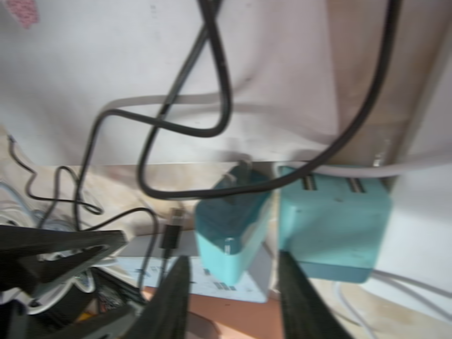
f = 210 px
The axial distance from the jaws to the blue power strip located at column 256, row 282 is 1.0 inches.
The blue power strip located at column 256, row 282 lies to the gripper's right.
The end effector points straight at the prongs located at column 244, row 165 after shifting 0.2 inches to the right and 1.3 inches up.
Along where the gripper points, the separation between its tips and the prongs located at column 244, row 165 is 1.2 inches.
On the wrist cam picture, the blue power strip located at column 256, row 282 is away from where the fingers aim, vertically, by 1.9 inches down.
